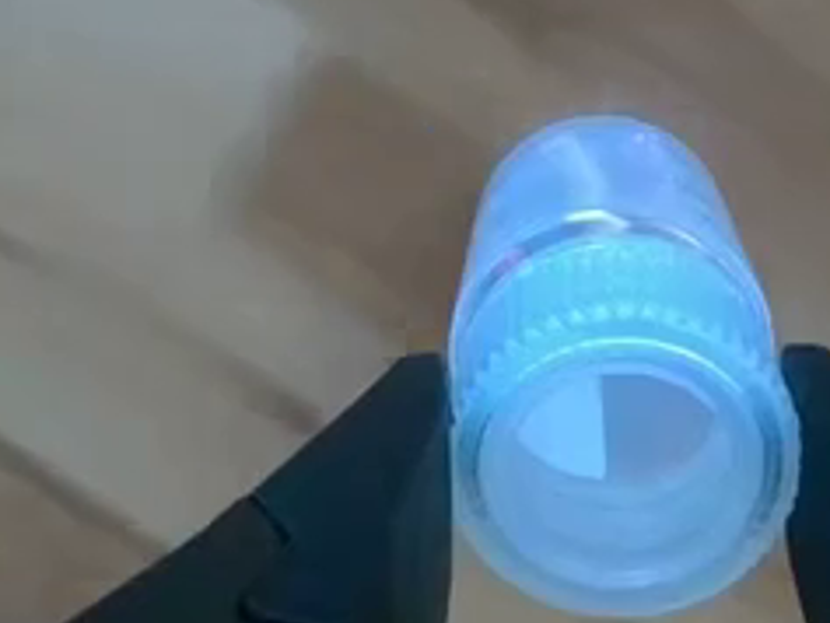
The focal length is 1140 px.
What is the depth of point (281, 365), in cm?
17.3
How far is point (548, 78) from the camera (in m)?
0.155
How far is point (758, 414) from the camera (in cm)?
9.1
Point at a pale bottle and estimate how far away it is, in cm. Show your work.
Location: (604, 362)
Endpoints: (450, 375), (779, 359)
Size in pixels = √((779 - 450)² + (375 - 359)²) = 329 px
True size ≈ 2.7 cm
Depth = focal length × true size / size in pixels = 1140 × 2.7 / 329 = 9.4 cm
